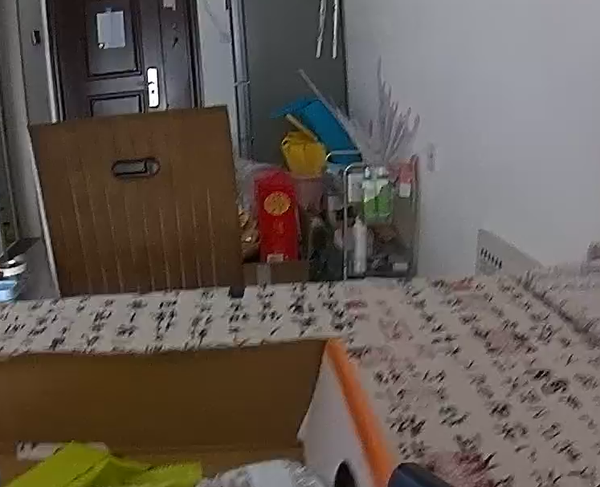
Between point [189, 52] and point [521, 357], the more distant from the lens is point [189, 52].
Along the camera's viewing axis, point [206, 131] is 115.7 cm out.
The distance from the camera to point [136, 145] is 110.8 cm.
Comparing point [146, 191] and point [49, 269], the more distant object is point [49, 269].
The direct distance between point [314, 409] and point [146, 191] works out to 86.3 cm.
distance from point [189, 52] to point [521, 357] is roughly 444.6 cm
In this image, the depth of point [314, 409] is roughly 31.7 cm.
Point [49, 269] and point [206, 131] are 235.7 cm apart.
